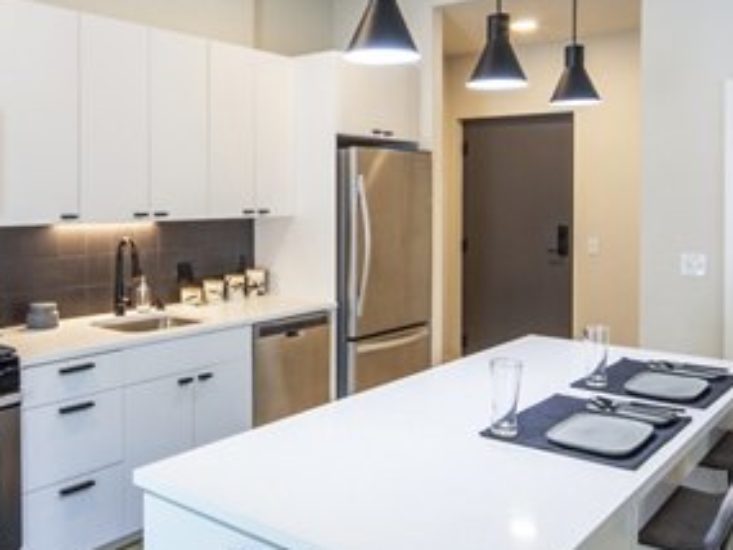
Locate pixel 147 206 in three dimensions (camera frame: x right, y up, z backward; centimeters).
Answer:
(-101, 31, -378)

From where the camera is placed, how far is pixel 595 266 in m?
6.52

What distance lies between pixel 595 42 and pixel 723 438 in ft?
14.1

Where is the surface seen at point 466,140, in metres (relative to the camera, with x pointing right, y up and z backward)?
(0.80, 1.10, -7.08)

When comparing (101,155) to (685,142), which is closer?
(101,155)

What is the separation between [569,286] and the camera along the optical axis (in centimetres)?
666

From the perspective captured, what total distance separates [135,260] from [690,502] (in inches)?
109

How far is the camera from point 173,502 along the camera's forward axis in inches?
62.7

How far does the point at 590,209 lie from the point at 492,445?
479 cm

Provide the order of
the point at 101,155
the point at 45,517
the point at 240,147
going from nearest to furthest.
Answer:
the point at 45,517 → the point at 101,155 → the point at 240,147

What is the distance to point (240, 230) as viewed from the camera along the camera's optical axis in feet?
15.8

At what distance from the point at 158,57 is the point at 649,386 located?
2.56m

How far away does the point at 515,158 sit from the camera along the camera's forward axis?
684cm

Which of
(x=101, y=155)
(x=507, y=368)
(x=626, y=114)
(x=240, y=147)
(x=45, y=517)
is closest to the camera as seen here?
(x=507, y=368)

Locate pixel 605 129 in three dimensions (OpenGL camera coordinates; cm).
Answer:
(171, 104, -639)

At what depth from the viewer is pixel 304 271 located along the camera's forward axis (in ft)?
15.2

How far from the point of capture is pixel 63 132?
336 centimetres

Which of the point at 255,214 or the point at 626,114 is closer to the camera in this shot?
the point at 255,214

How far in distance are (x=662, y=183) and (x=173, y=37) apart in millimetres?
2593

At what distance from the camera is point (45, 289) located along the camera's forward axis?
12.0 feet

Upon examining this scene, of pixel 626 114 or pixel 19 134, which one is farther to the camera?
pixel 626 114

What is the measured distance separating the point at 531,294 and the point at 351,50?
4669 mm

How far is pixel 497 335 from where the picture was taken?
7042 mm
